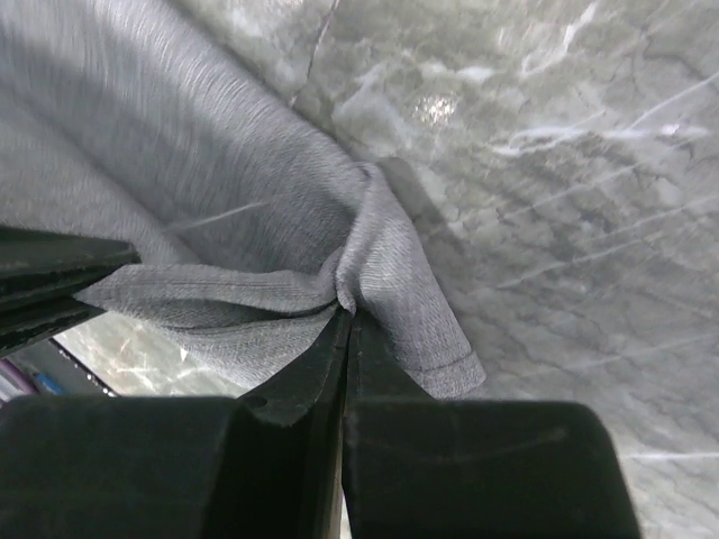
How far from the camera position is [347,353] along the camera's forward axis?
0.106 metres

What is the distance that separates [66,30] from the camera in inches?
5.82

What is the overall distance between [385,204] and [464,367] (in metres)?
0.057

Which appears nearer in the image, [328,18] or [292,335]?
[328,18]

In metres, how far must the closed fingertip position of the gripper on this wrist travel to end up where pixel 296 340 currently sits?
0.020

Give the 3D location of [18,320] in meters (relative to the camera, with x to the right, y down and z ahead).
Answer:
(-0.067, 0.010, 0.084)

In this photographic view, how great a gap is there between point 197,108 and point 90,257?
0.207ft

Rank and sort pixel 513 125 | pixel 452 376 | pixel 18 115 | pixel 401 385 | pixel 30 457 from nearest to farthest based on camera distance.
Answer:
pixel 30 457, pixel 401 385, pixel 513 125, pixel 452 376, pixel 18 115

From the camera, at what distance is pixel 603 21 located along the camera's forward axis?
0.305 feet

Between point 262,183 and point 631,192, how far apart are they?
0.104 meters

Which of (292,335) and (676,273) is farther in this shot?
(292,335)

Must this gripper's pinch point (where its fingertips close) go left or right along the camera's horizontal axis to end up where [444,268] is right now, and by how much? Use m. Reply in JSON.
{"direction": "right", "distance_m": 0.030}

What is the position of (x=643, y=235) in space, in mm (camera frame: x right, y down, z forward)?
(69, -8, 110)

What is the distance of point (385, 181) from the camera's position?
0.435 feet

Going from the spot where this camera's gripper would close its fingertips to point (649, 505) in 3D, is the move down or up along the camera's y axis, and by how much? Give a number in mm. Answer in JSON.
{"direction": "down", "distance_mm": 64}

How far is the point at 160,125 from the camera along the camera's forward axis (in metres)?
0.147

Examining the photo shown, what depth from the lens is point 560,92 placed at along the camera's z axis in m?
0.103

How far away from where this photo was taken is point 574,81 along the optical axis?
10.1 cm

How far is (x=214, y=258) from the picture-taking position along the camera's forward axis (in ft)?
0.531

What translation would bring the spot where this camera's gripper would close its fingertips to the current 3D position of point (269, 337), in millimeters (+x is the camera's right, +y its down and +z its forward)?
(-28, 5, 0)

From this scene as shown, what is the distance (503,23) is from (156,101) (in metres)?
0.109

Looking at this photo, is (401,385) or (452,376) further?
(452,376)

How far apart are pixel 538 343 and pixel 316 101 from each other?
0.332 ft

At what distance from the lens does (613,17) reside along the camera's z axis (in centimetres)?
9.2

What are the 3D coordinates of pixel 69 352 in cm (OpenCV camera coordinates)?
(-21.5, 6.1, 31.5)

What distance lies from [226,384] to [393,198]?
0.158 metres

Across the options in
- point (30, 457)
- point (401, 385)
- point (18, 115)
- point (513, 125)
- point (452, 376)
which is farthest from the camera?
point (18, 115)
